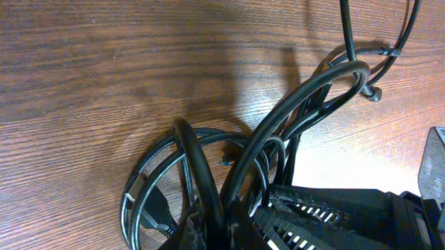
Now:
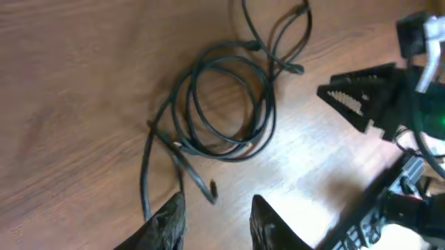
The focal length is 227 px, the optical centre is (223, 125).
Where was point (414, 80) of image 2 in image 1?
out of view
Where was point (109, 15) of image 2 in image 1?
out of view
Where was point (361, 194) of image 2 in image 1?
out of view
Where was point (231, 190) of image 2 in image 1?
hidden
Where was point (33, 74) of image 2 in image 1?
out of view
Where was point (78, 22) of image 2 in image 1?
out of view
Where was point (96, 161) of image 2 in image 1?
out of view
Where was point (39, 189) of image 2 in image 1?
out of view
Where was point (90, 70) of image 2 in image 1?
out of view
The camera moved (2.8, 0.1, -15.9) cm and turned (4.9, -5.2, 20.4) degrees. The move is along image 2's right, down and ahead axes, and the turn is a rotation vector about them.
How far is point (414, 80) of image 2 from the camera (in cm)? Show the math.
Match in image 1: out of view, so can't triangulate
Depth ≈ 24.9 cm
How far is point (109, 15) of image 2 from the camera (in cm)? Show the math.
Match in image 1: out of view, so can't triangulate
Depth ≈ 26.2 cm
